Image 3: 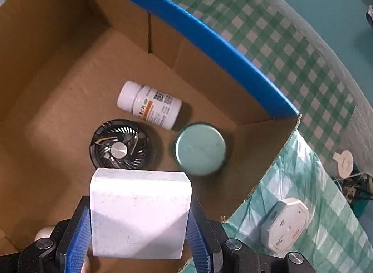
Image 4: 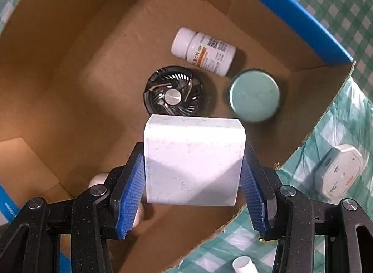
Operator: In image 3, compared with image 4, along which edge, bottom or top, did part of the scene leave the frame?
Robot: bottom
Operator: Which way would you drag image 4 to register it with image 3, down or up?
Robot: down
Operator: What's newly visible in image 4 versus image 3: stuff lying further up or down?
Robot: down
